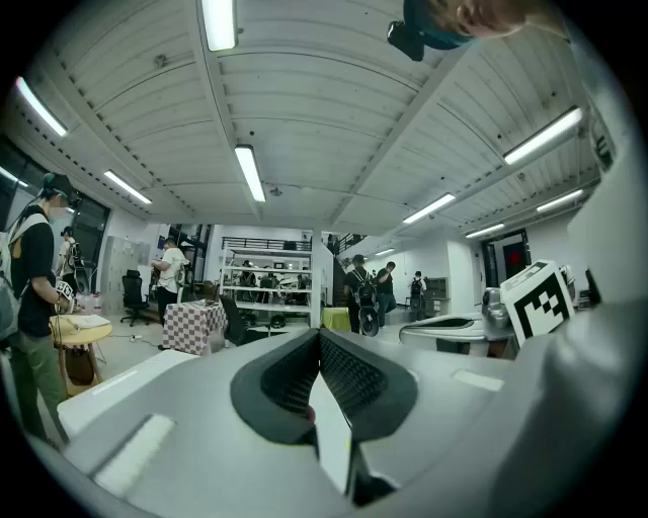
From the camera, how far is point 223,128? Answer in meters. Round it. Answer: 1.2 m
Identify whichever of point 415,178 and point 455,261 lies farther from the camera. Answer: Point 455,261
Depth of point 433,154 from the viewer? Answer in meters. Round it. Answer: 1.7 m
